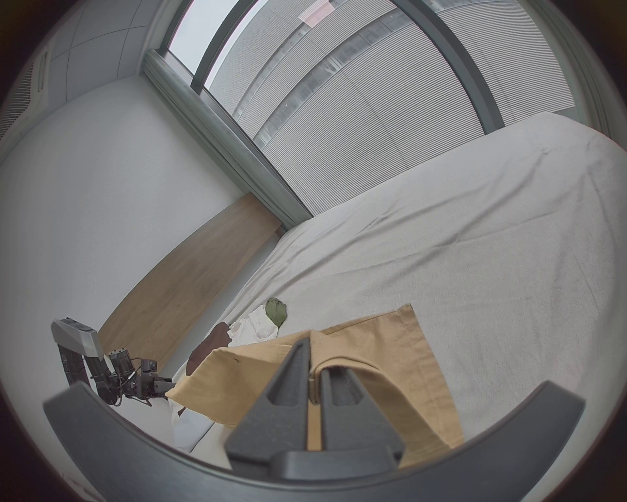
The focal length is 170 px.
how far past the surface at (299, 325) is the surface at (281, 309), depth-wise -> roughly 77 mm
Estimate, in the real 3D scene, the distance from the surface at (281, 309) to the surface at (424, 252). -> roughly 416 mm
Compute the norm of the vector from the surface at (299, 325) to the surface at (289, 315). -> roughly 79 mm
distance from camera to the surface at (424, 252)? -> roughly 323 mm
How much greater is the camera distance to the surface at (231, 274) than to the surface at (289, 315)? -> roughly 548 mm
